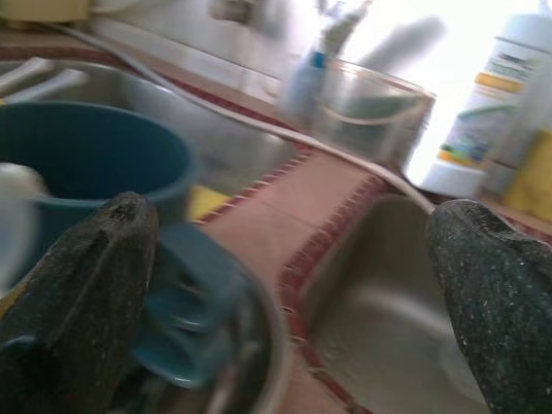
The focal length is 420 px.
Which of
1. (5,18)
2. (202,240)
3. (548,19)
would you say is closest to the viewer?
(202,240)

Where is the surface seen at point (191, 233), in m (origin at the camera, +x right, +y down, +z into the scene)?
(-0.026, 0.008, 0.127)

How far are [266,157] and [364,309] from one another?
219mm

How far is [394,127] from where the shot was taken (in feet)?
1.443

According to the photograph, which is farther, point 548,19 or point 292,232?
point 548,19

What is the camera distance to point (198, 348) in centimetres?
12.5

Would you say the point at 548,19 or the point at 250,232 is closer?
the point at 250,232

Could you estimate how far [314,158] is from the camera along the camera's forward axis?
45.4 cm

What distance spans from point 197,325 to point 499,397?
7.6 cm

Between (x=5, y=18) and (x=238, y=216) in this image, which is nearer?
(x=238, y=216)

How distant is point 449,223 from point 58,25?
28.03 inches

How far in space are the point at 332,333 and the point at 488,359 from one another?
1.290 feet

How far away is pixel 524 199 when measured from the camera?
46.8cm

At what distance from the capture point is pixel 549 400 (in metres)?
0.064

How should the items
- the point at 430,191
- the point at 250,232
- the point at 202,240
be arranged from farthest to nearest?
1. the point at 430,191
2. the point at 250,232
3. the point at 202,240

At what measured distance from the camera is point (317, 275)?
0.962 feet

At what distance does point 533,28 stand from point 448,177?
0.153 m

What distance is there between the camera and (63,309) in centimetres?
5.9

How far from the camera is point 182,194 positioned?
0.409ft

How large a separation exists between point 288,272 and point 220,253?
14.4cm

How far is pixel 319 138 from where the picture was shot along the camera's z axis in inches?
18.51

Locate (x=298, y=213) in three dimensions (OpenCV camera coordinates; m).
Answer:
(0.017, 0.005, 0.336)

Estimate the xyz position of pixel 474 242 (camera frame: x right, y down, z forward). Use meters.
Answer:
(0.039, 0.007, 0.082)
